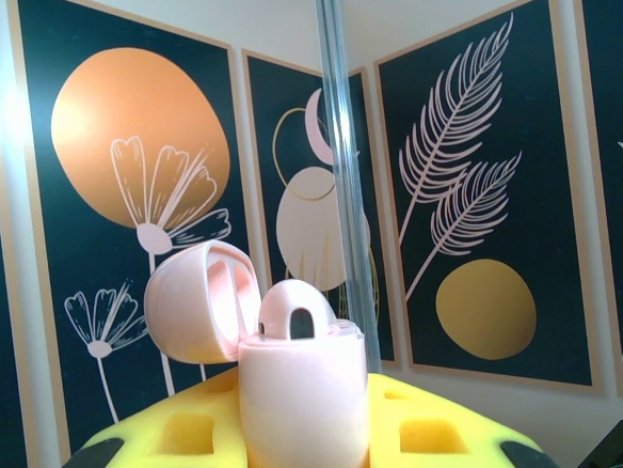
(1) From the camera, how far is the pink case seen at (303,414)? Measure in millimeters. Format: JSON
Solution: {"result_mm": 56}
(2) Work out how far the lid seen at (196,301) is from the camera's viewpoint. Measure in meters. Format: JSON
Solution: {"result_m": 0.070}
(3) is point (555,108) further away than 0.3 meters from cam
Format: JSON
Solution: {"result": true}
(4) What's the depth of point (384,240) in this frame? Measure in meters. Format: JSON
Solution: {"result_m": 0.880}
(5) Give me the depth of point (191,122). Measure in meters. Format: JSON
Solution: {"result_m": 0.658}
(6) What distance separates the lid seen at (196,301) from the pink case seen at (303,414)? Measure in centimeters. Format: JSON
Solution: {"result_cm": 2.6}
